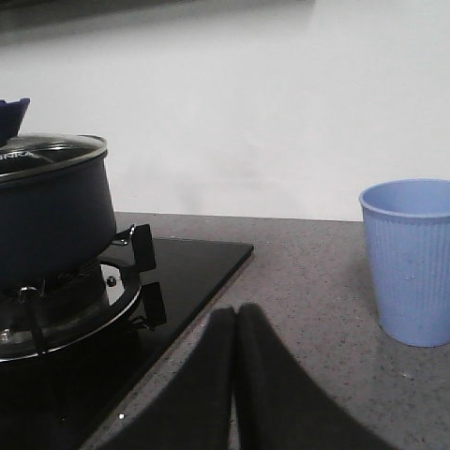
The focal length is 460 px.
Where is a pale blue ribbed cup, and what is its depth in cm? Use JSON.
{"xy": [420, 222], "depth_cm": 28.7}
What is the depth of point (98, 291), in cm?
42.8
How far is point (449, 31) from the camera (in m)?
0.491
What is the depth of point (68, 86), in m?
0.681
